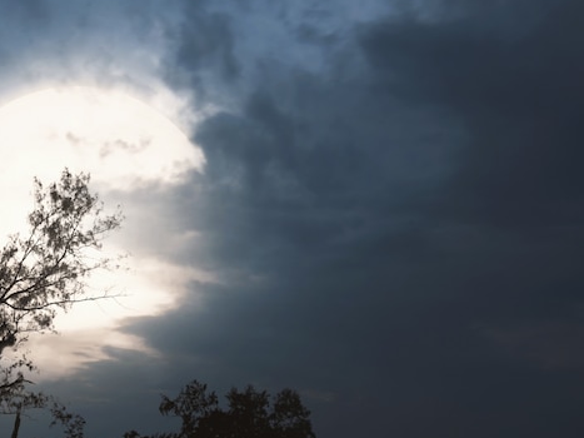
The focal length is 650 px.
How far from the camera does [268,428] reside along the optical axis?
24.7 meters

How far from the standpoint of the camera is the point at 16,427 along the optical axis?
1514 inches

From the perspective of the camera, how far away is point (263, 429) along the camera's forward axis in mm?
24604

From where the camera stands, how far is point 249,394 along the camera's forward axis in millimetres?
25127

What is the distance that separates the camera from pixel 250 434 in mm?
24465

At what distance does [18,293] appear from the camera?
39470 mm
